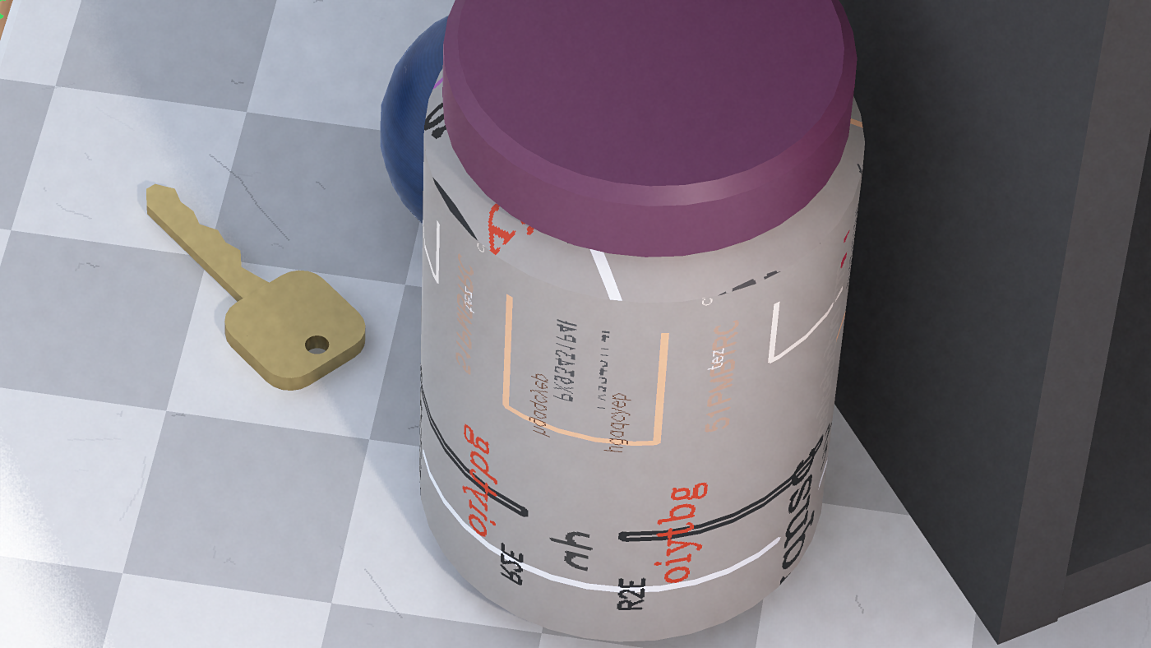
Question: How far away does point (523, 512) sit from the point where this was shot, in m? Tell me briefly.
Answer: The z-distance from the camera to point (523, 512) is 0.720 metres.

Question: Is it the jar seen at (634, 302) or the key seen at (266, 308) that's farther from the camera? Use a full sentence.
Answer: As for the jar seen at (634, 302) and the key seen at (266, 308), the farther away is the key.

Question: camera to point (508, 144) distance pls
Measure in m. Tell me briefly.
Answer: The depth of point (508, 144) is 0.668 metres.

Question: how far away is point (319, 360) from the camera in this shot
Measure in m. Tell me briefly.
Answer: The image puts point (319, 360) at a depth of 0.776 metres.

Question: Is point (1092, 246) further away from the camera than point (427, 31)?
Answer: no

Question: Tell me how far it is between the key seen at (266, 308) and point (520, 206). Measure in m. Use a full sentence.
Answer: The real-world distance between the key seen at (266, 308) and point (520, 206) is approximately 0.119 metres.

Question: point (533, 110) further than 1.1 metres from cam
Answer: no

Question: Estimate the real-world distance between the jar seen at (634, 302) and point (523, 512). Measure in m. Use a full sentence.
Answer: The actual distance between the jar seen at (634, 302) and point (523, 512) is close to 0.057 metres.

